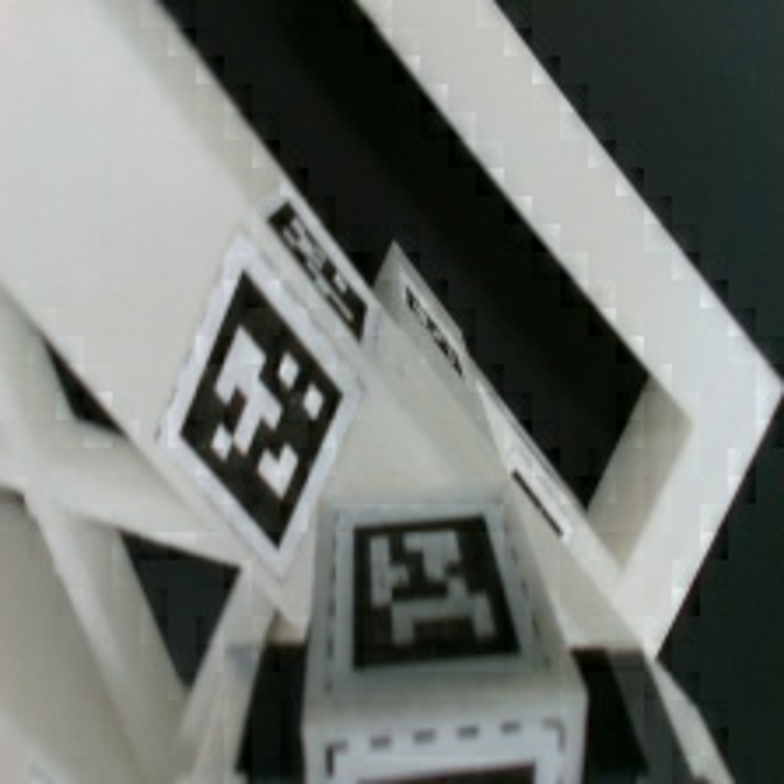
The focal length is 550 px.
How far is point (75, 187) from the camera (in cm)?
9.0
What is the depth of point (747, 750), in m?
0.23
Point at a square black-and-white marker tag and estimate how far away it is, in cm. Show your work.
Position in the image: (264, 407)
Edges: (182, 374), (341, 436)
Span in pixels = √((341 − 182)² + (436 − 374)²) = 171 px
Actual span ≈ 2.8 cm
Depth = focal length × actual span ÷ span in pixels = 550 × 2.8 ÷ 171 = 9.0 cm
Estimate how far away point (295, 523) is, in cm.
9.8
